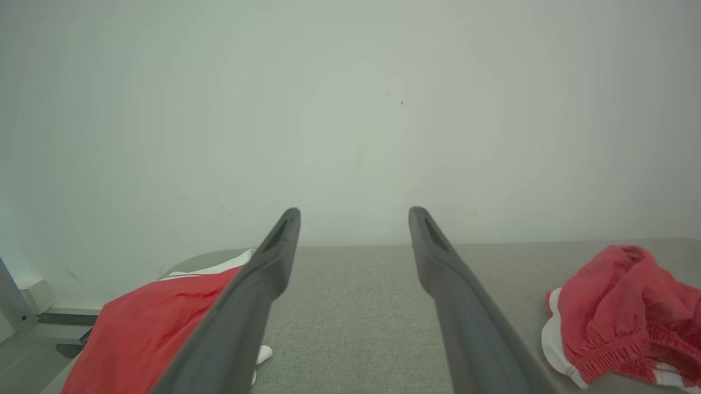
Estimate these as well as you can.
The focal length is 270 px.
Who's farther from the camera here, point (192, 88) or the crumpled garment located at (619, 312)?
Point (192, 88)
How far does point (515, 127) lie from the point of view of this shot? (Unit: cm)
About 57.5 centimetres
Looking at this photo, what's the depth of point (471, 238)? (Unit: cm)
About 66.2 centimetres
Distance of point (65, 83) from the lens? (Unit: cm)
About 54.0 centimetres
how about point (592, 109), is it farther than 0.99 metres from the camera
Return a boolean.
False
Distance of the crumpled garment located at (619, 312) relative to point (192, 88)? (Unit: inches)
About 29.1 inches
